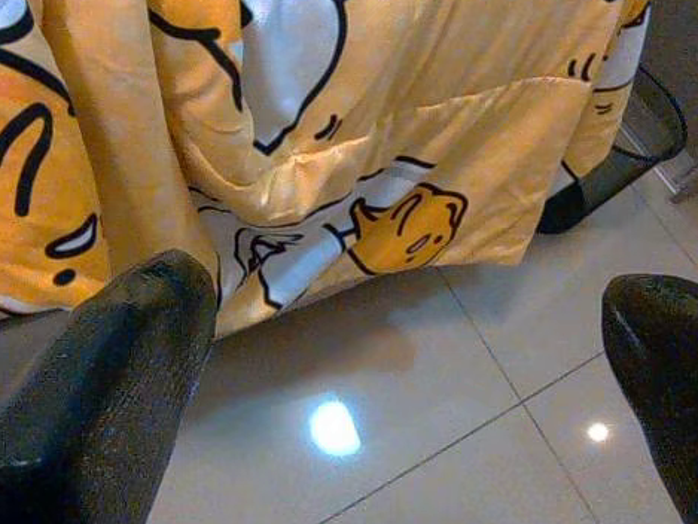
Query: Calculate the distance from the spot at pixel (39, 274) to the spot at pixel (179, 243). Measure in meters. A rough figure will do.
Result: 0.12 m
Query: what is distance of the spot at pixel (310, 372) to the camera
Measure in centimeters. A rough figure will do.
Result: 80 cm
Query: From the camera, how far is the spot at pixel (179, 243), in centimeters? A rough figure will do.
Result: 39 cm
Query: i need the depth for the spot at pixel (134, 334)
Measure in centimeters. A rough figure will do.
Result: 7 cm
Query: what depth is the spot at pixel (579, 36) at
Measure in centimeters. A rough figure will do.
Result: 51 cm
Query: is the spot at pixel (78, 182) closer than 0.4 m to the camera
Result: yep
